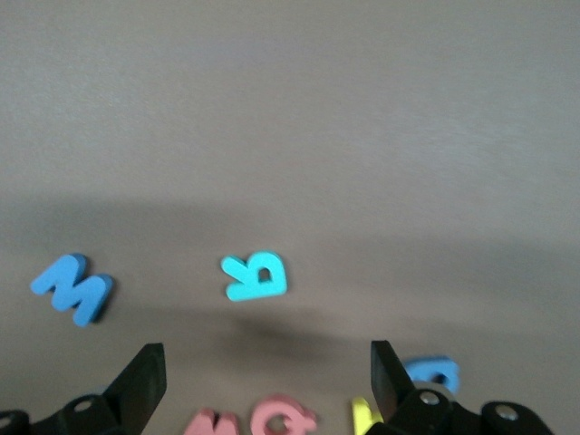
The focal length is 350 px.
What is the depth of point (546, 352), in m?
0.216
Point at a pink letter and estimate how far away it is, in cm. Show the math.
Pixel: (299, 419)
Edges: (253, 414), (314, 414)
Apparent size = 314 - 253 = 61 px
Physical size ≈ 3.7 cm
Distance from the camera = focal length · physical size / apparent size = 350 · 3.7 / 61 = 21.2 cm
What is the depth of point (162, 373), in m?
0.146
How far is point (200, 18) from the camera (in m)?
0.192
